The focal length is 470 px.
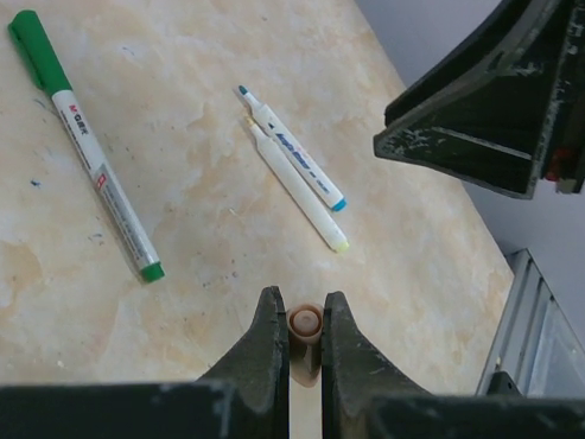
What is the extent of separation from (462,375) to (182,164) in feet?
0.954

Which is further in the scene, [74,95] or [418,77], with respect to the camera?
[418,77]

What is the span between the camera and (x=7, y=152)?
8.15 inches

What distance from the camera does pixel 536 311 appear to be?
0.536 metres

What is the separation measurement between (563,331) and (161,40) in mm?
565

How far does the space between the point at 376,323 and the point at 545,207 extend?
0.331 m

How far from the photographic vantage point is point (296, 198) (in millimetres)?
319

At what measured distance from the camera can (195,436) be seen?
0.032m

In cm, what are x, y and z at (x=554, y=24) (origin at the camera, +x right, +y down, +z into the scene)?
(9.0, -6.7, 15.8)

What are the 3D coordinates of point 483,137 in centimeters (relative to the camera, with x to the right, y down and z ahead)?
(8.6, -3.7, 20.7)

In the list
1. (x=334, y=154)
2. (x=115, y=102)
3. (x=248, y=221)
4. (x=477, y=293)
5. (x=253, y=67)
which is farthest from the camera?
(x=477, y=293)

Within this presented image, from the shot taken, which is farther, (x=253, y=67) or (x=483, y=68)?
(x=253, y=67)

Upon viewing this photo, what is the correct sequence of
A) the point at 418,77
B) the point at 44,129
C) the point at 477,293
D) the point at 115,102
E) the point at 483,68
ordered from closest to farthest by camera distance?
the point at 483,68, the point at 44,129, the point at 115,102, the point at 477,293, the point at 418,77

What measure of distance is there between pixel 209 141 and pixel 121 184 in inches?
2.69

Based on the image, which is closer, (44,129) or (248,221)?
(44,129)

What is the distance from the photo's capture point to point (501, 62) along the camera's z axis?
0.578 feet

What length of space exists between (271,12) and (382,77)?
0.148 meters

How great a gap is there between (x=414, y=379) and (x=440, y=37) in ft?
1.229

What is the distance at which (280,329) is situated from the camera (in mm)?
107

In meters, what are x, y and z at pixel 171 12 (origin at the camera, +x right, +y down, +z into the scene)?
(-0.078, -0.133, 0.307)

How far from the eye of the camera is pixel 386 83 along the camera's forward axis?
481mm

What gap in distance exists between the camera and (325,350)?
0.094 metres

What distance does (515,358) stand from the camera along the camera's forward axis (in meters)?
0.460
